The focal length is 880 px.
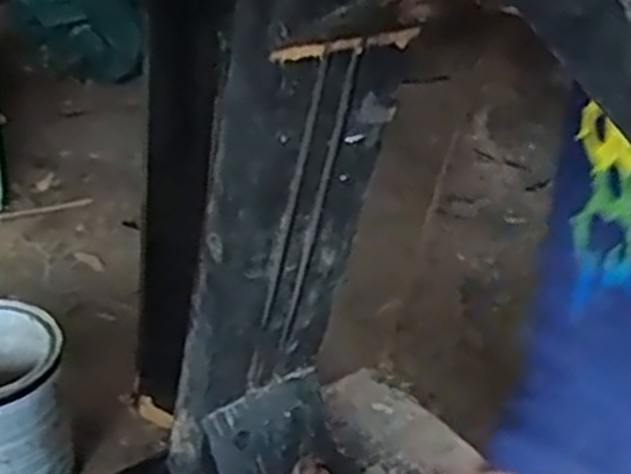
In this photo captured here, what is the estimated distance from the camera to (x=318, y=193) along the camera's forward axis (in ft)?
1.177

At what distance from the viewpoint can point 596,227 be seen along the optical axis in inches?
12.41

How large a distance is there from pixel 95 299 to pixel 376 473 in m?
0.941

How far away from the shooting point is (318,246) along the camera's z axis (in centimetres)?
38.3

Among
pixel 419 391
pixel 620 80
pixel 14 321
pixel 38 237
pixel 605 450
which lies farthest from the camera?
pixel 38 237

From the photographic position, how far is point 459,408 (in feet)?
4.074

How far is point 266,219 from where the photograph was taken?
34.8 centimetres

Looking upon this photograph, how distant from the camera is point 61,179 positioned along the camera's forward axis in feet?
5.689

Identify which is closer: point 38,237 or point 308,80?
point 308,80

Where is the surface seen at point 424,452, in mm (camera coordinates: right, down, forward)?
(69, 137, 547)

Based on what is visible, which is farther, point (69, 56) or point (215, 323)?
point (69, 56)

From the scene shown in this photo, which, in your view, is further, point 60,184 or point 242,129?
point 60,184

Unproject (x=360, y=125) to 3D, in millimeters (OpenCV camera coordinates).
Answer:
(18, -43, 342)

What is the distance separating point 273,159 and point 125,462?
880 millimetres

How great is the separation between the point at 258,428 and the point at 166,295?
2.382ft

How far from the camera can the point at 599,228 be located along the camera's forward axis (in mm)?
315

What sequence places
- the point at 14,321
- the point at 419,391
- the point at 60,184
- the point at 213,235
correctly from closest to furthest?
the point at 213,235 → the point at 14,321 → the point at 419,391 → the point at 60,184

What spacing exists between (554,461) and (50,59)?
189.8 centimetres

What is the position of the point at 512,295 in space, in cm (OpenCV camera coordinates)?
(33.0, 9.8, 144.1)

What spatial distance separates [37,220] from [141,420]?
0.561 meters

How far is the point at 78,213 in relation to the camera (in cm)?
160.1

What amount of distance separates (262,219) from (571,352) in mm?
129

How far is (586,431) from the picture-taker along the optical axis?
0.960 feet
